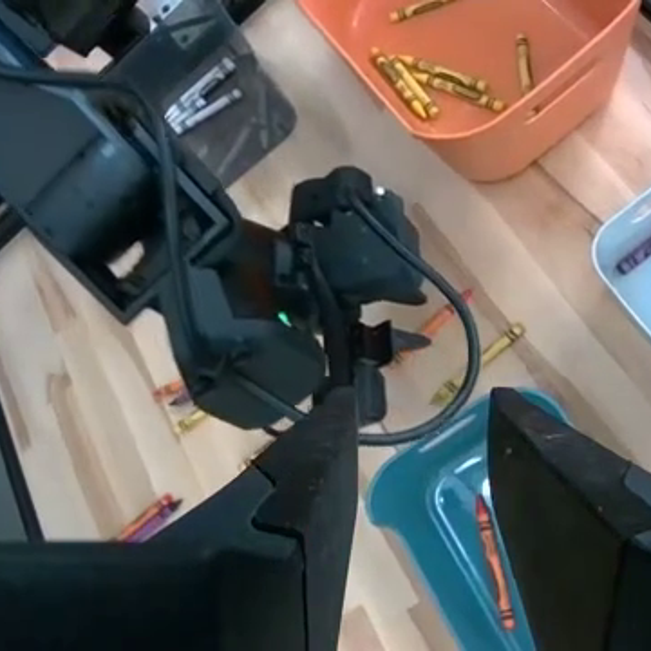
Which side edge of the image, left or right, would the yellow crayon located at (512, 335) reach if pushed sideways along the longest route out?
Answer:
left
Suppose the image were accidentally flipped top-to-bottom. On which side of centre would the yellow crayon located at (512, 335) then be, right or left?
Answer:
right
Rotating the image by a half turn, which half holds the orange-red crayon located at (496, 575), right or left?
Answer:
left
